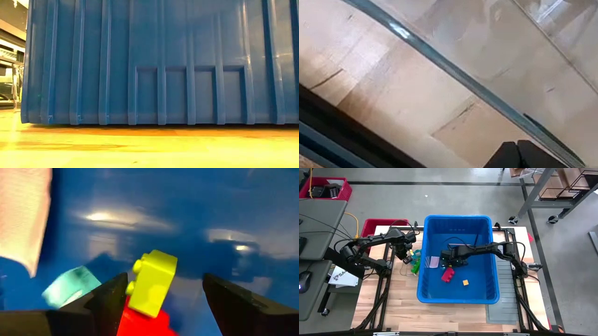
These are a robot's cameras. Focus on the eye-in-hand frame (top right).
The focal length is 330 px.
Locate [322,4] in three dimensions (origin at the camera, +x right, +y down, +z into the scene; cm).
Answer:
(-5.1, -3.2, 14.2)

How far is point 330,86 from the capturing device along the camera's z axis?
16.3 centimetres

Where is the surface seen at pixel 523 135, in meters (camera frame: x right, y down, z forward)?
(0.040, 0.027, 0.168)

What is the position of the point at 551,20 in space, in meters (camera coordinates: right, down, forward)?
(0.044, -0.027, 0.135)

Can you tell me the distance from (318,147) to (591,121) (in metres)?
0.14

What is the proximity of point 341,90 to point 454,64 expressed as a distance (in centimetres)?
5.6

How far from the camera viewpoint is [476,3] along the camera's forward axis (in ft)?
0.44

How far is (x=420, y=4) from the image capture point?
0.451ft

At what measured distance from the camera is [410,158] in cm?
18.4

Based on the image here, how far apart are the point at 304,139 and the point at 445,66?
86 mm

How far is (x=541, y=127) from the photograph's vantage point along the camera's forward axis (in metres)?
0.16

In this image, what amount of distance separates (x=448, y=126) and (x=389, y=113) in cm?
3.1

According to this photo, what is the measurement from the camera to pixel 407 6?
139mm

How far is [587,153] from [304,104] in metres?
0.15

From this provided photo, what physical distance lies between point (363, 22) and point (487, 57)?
0.180 ft

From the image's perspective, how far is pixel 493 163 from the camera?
0.08 meters

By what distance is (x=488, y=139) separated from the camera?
172mm

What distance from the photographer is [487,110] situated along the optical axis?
16.2cm
